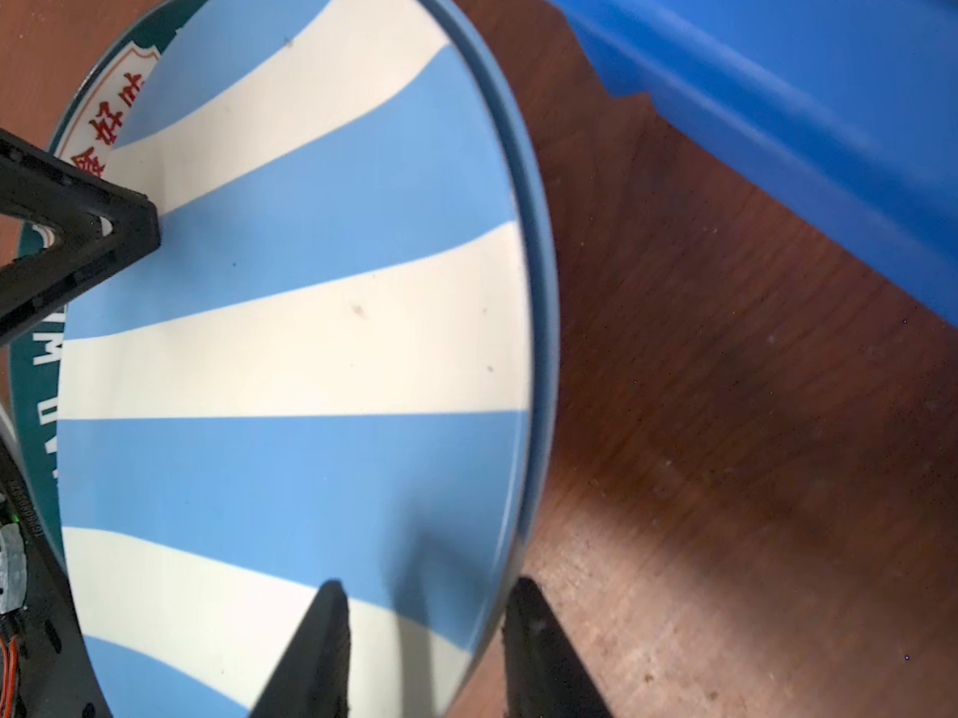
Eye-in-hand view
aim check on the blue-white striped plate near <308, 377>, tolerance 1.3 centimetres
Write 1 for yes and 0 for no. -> 0
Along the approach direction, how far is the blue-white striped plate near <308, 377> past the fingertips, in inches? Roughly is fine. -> 2
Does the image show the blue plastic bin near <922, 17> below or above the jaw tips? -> above
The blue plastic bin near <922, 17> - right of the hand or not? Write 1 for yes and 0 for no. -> 1
